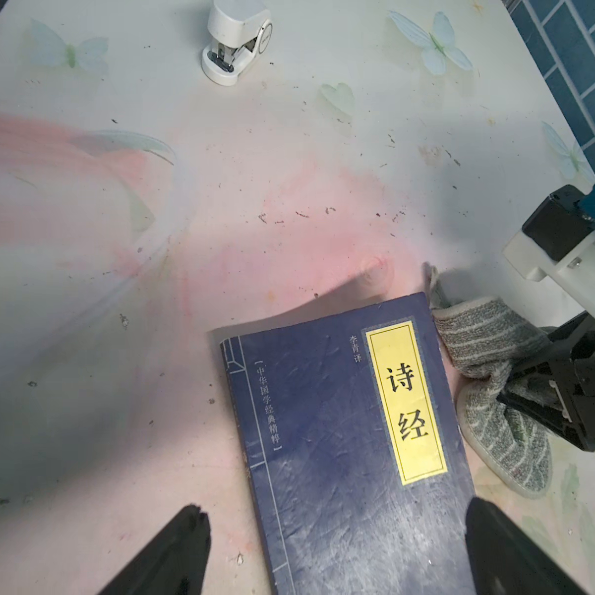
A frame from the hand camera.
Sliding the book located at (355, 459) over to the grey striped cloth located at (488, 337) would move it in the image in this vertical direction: up.
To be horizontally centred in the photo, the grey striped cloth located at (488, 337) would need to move left.
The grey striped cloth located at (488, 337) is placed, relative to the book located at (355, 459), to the right in this shot.
